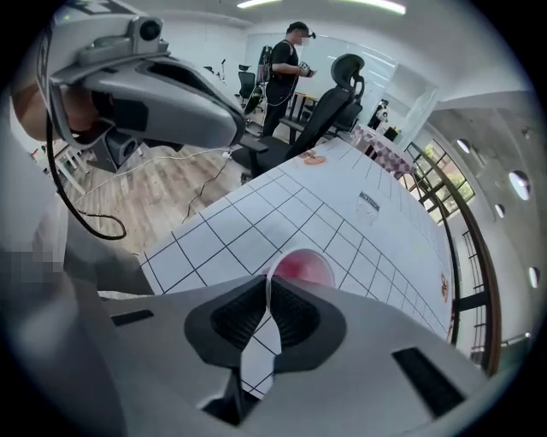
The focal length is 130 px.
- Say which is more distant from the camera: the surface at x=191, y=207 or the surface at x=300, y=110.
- the surface at x=300, y=110
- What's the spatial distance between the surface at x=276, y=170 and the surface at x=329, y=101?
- 14.8 inches
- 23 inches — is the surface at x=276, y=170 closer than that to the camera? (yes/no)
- yes
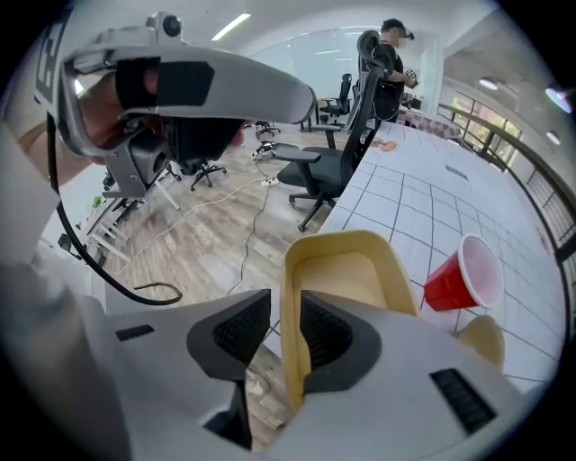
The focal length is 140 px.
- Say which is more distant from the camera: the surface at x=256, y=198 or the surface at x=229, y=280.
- the surface at x=256, y=198
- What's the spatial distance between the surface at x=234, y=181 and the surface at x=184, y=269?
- 54.5 inches
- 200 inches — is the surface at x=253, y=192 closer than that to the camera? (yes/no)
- yes
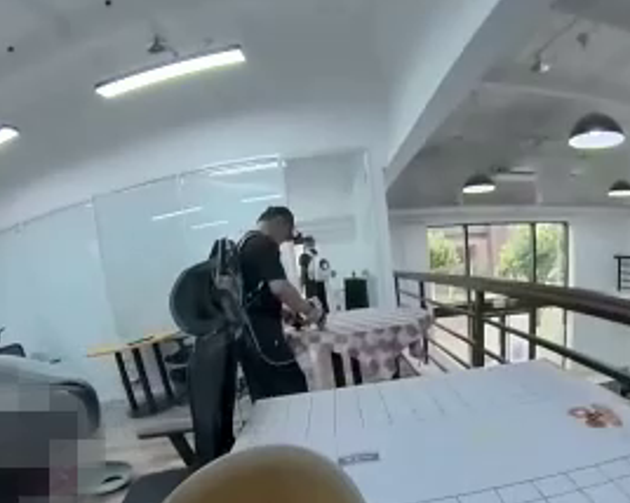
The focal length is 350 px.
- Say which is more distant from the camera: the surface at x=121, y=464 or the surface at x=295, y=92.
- the surface at x=295, y=92
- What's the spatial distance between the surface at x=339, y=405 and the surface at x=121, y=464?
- 81.4 inches
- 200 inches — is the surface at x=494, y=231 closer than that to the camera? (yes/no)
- no
